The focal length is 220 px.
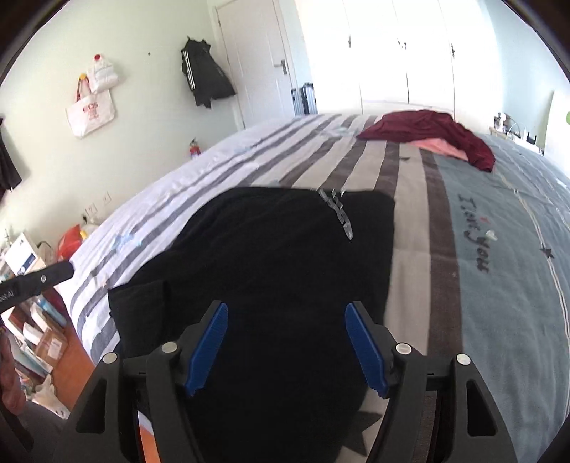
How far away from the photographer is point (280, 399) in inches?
5.29

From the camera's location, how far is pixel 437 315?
17.7cm

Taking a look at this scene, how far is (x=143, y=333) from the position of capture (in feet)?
0.526

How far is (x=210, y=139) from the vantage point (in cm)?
231.7

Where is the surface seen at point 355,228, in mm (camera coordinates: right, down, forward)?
(80, -20, 243)

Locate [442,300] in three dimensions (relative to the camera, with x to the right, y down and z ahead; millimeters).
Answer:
(168, 58, 186)

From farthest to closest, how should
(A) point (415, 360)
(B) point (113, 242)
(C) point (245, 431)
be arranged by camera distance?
(B) point (113, 242)
(C) point (245, 431)
(A) point (415, 360)

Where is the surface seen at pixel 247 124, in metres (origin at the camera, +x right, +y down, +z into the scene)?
(-0.524, -1.639, 2.610)

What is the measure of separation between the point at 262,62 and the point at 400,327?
2.872 metres

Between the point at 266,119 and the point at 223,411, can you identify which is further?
the point at 266,119

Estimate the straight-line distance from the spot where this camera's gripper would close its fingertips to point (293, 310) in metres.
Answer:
0.058

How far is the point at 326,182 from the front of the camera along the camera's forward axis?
1.365 ft

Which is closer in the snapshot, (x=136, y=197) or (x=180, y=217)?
(x=180, y=217)

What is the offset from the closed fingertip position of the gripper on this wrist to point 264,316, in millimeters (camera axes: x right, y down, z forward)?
(-20, 25, 54)

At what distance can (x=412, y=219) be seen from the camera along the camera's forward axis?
0.286 metres

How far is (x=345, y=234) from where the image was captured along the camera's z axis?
239mm

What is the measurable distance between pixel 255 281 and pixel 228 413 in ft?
0.408

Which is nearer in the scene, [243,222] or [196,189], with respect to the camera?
[243,222]

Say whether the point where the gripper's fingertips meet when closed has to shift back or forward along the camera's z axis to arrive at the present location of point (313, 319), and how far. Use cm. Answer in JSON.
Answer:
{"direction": "forward", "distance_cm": 4.6}

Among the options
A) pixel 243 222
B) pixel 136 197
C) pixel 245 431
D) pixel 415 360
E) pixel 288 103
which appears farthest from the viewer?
pixel 288 103

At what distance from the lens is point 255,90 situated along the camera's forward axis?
7.260 ft

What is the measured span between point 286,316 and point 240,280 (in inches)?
2.37

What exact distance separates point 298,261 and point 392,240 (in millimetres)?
115

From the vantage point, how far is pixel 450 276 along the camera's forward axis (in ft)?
0.670

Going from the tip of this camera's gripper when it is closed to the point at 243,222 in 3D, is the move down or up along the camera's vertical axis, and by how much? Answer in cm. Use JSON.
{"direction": "up", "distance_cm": 6.6}

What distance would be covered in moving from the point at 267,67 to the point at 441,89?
75.17 inches

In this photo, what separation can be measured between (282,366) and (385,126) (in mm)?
742
